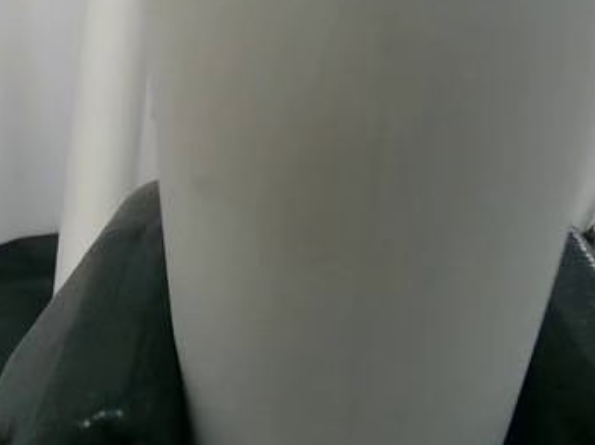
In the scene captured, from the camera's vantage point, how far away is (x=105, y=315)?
0.06 meters

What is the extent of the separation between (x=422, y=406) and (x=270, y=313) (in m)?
0.01

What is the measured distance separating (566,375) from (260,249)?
1.11 inches

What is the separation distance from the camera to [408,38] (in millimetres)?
53

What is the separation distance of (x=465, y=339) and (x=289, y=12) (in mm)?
29

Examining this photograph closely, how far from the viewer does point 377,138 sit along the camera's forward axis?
5.6cm

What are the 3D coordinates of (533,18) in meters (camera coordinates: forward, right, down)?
(0.054, 0.018, -0.016)

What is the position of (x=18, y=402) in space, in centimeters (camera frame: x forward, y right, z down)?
(5.7, -2.3, 1.5)

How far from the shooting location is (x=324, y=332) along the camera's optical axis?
2.19 inches

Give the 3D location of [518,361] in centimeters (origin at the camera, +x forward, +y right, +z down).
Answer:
(6.2, 1.9, 1.2)

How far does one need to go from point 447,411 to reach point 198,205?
2.7cm

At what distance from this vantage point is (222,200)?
5.5 centimetres

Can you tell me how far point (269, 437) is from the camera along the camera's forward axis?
0.201 feet

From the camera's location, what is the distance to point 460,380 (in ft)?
0.19

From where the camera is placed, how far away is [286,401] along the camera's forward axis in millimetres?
59

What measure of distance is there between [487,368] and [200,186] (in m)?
0.03

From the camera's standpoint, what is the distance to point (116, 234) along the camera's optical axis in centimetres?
7.2
